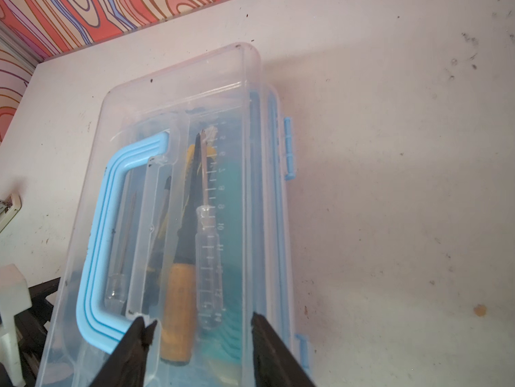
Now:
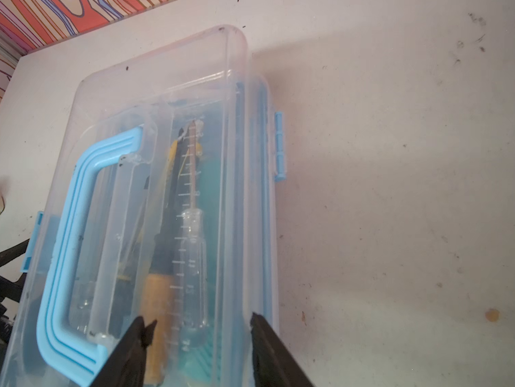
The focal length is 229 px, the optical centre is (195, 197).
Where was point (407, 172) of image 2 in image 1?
[404, 179]
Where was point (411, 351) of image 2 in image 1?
[405, 343]
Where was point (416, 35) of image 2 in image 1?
[414, 52]
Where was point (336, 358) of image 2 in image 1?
[336, 349]
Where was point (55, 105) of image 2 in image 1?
[71, 110]
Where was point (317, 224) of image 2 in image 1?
[320, 225]
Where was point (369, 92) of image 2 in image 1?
[369, 104]
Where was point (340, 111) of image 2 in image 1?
[342, 121]
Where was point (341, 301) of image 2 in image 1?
[341, 296]
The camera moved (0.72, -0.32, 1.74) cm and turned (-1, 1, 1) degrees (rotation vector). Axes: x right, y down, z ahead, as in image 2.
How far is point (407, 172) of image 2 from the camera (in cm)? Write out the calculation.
Match in image 1: (404, 179)
Lens distortion: small
Without the rotation = (404, 179) rotated by (1, -1, -1) degrees = (397, 172)
Disparity in x = 397 − 407 = -10 px
Pixels from centre = 397 − 195 = 202 px
Depth = (focal length × move right − pixels from centre × move ahead) / disparity = (229 × 0.72 − 202 × 1.74) / (-10) = (164.88 − 351.48) / (-10) = -186.6 / (-10) = 18.7 cm
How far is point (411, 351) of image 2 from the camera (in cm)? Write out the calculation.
Match in image 1: (405, 343)
Lens distortion: small, but non-square pixels can throw off triangulation
Depth by eye ≈ 15.4 cm
